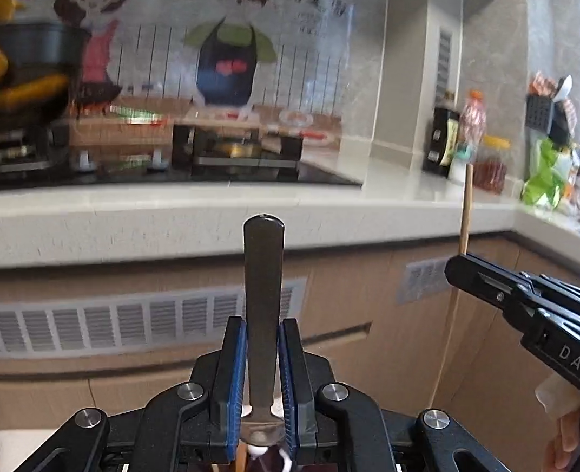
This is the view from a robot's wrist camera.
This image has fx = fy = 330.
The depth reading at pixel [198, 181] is 381 mm.
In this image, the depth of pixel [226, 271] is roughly 366 mm.
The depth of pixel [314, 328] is 470 mm.
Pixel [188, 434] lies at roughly 63 mm from the camera.
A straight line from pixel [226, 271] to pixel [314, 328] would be 176 mm long.
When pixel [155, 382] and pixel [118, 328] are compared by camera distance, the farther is pixel [155, 382].
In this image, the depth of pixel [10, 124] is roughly 332 mm.
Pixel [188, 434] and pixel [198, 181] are 347 mm apart.
